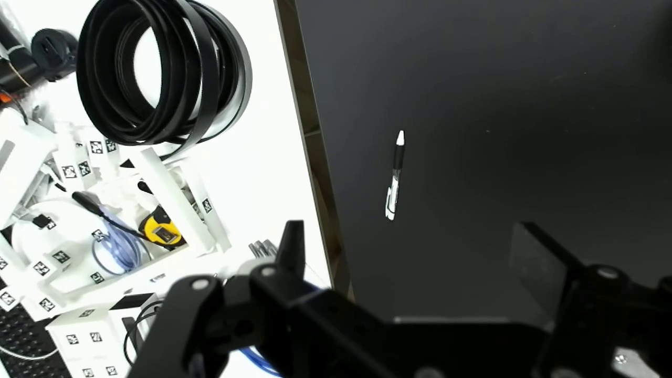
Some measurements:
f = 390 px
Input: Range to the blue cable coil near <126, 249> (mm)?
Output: 608 mm
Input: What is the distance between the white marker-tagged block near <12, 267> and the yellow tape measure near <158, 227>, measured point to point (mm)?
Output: 266 mm
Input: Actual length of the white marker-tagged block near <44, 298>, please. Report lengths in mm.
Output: 55 mm
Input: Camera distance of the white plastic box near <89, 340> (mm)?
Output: 684 mm
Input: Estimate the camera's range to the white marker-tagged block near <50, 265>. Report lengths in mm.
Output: 570 mm
